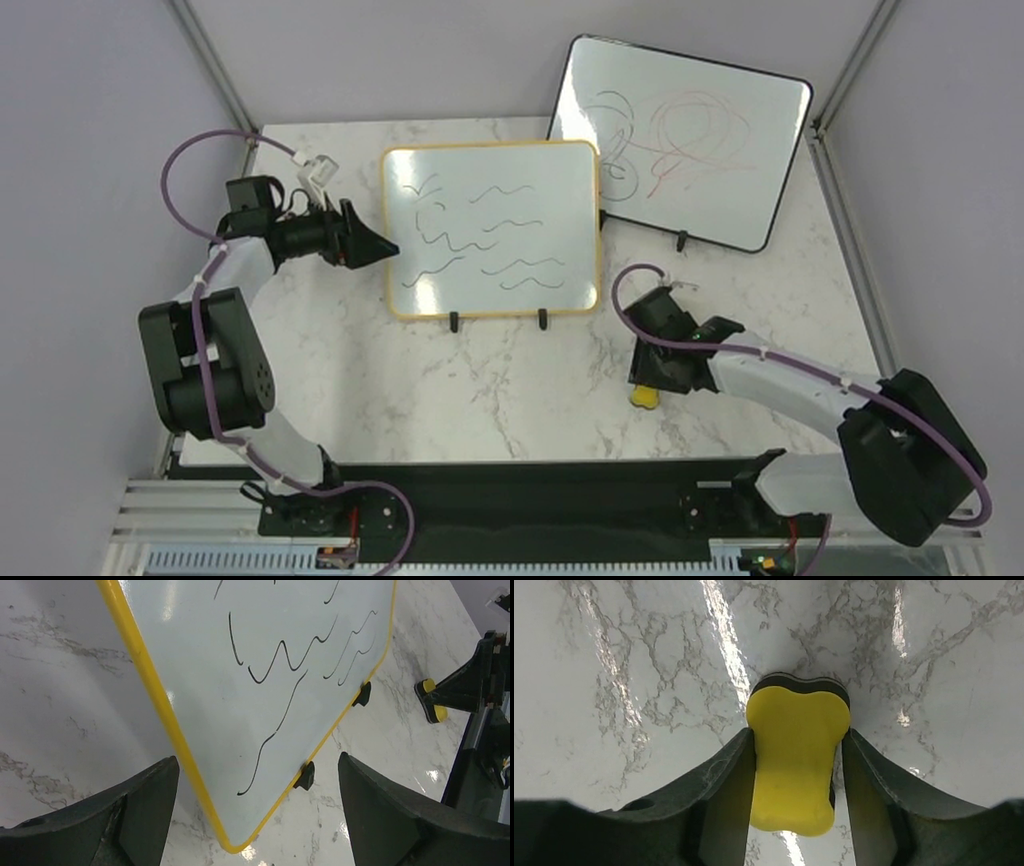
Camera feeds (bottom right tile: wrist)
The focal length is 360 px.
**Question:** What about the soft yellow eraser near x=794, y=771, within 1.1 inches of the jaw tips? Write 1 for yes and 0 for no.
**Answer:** 1

